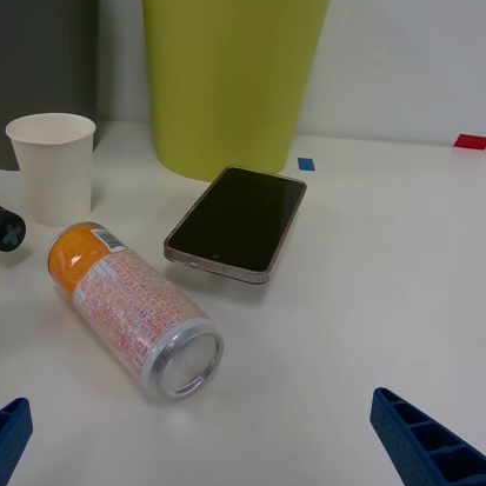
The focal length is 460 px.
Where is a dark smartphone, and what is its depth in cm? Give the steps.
Location: (237, 224)
Opposite edges: (191, 207), (286, 236)
Apparent span = sqrt((286 - 191)**2 + (236 - 207)**2) = 99 px
True span ~ 8.1 cm
Depth = focal length * true span / apparent span = 460 * 8.1 / 99 = 37.6 cm
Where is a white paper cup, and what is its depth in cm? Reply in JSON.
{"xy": [52, 166], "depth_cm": 37.1}
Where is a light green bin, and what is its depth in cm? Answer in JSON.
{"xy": [234, 44], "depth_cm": 41.1}
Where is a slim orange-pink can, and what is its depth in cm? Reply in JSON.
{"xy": [133, 307], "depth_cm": 25.8}
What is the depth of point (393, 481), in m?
0.235
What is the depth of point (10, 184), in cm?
47.8
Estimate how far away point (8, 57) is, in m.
0.431
